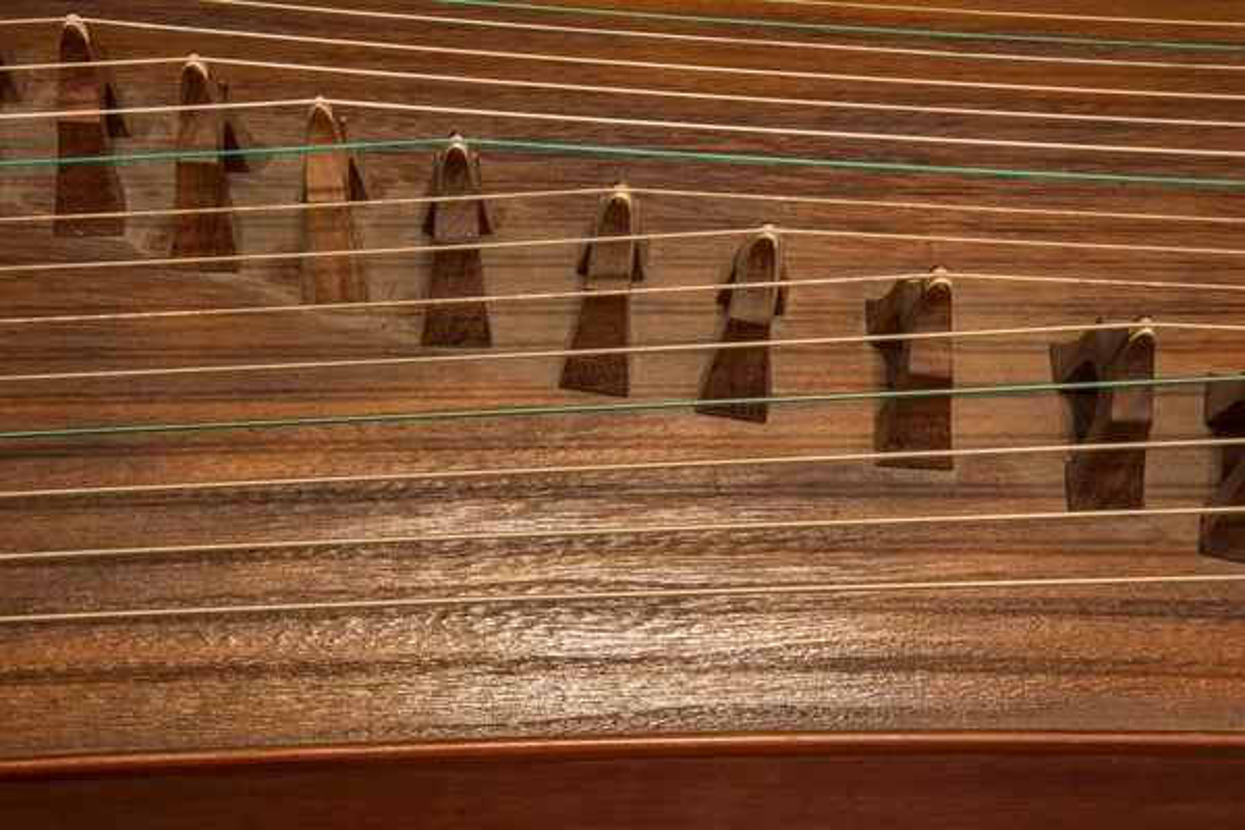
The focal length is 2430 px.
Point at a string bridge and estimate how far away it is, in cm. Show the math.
Location: (613, 306)
Edges: (594, 391), (621, 181)
Size in the image = sqrt((621 - 594)**2 + (391 - 181)**2) = 212 px
Physical size ~ 5.5 cm
Depth = focal length * physical size / size in the image = 2430 * 5.5 / 212 = 63.0 cm
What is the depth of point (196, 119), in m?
0.653
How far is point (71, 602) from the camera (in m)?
0.597
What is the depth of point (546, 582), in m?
0.600
